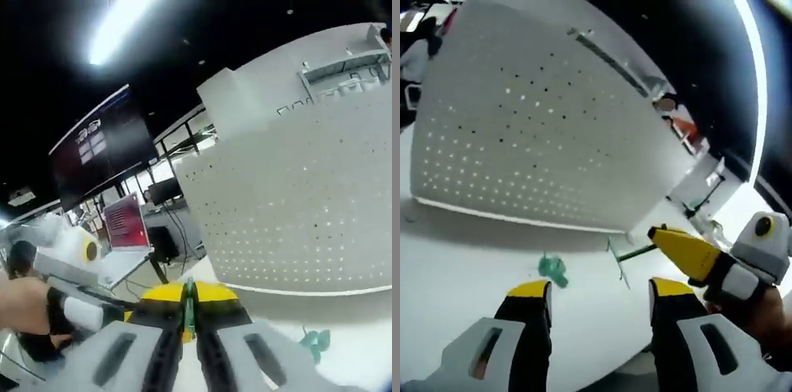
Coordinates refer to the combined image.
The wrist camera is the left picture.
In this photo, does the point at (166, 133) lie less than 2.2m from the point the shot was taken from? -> no
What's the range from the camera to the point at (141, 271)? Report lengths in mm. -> 2574mm
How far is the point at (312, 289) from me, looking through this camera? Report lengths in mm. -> 277mm
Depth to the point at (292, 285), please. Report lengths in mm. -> 310mm
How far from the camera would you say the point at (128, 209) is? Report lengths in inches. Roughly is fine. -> 28in
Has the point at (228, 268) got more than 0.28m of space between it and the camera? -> yes
